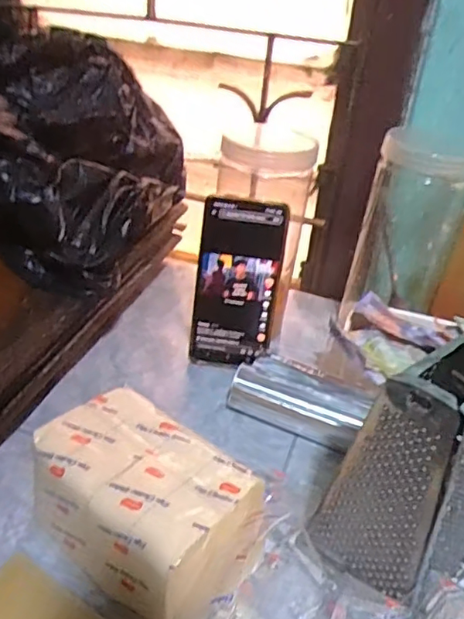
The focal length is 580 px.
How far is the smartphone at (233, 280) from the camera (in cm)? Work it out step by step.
Edge pixels: (249, 200), (230, 364)
Actual span across the view ≈ 15.6 cm
Span in the image = √((249 − 230)² + (364 − 200)²) = 165 px
Distance = focal length × actual span / span in the image = 580 × 15.6 / 165 = 54.8 cm
